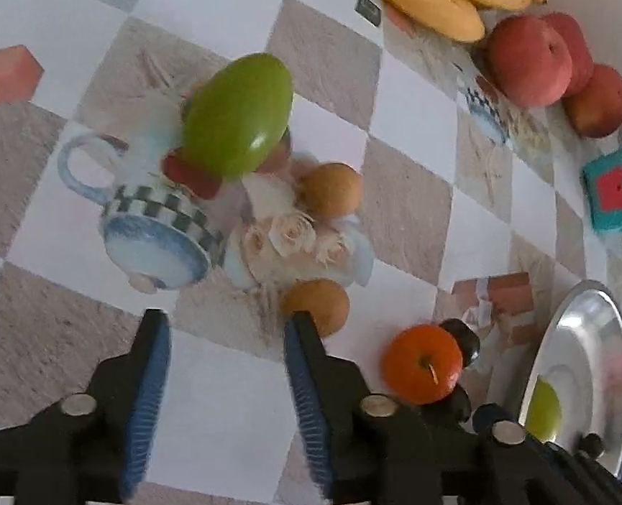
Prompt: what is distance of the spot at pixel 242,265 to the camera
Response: 7.0 inches

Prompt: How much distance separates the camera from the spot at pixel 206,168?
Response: 6.7 inches

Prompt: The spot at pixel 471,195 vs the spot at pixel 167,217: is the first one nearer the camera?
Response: Nope

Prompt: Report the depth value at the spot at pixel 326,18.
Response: 8.8 inches

